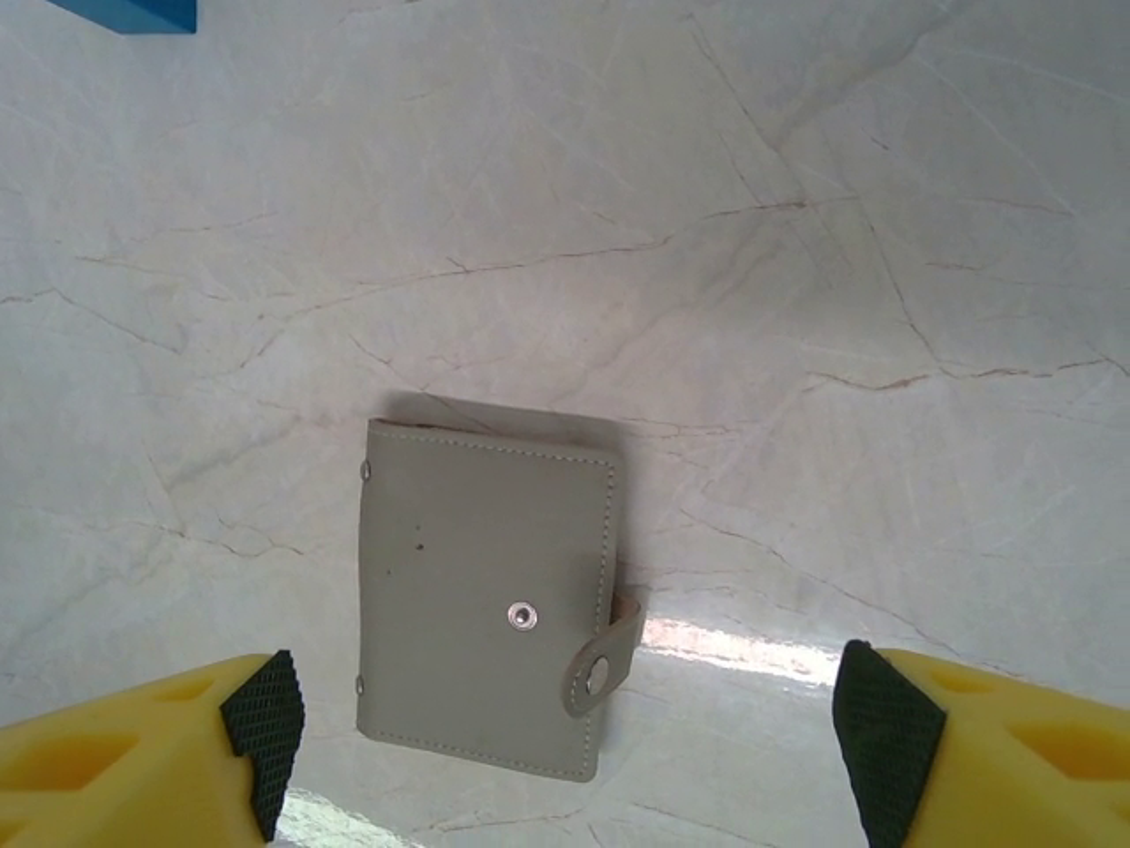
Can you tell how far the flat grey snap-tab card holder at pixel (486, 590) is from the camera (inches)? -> Its depth is about 8.2 in.
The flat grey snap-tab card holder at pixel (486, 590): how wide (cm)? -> Something like 8.9 cm.
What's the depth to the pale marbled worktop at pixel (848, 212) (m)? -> Around 0.179 m.
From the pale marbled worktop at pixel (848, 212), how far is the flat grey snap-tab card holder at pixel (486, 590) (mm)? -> They're about 146 mm apart.
